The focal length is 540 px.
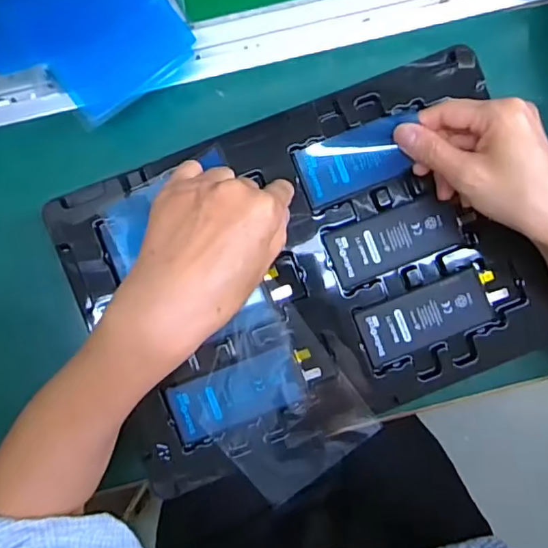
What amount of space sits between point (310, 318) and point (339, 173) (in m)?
0.109

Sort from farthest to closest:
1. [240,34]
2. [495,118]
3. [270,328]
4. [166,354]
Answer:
[240,34]
[270,328]
[495,118]
[166,354]

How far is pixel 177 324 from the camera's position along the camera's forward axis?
280 millimetres

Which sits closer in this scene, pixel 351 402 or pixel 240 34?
pixel 351 402

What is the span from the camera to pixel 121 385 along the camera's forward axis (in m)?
0.293

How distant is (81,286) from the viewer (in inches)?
15.31

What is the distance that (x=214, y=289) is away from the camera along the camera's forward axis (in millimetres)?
287

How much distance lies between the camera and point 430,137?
14.13 inches

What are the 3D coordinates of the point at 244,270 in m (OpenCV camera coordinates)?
(-0.016, -0.002, 0.297)

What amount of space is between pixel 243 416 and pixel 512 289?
218 mm

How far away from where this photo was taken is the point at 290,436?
1.262 feet

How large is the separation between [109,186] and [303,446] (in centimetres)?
23.4

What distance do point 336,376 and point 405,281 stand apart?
8.7cm

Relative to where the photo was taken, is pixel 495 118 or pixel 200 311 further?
pixel 495 118

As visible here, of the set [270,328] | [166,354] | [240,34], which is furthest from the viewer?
[240,34]

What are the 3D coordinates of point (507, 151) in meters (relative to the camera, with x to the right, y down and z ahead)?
(0.142, -0.075, 0.325)

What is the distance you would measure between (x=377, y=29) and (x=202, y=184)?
234 millimetres

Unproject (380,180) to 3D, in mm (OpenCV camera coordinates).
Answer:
(78, -68, 391)

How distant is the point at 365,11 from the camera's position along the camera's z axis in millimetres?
437

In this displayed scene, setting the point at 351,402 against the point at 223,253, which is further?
the point at 351,402

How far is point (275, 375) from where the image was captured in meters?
0.391

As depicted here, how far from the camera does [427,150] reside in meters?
0.358

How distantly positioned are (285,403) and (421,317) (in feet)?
0.387
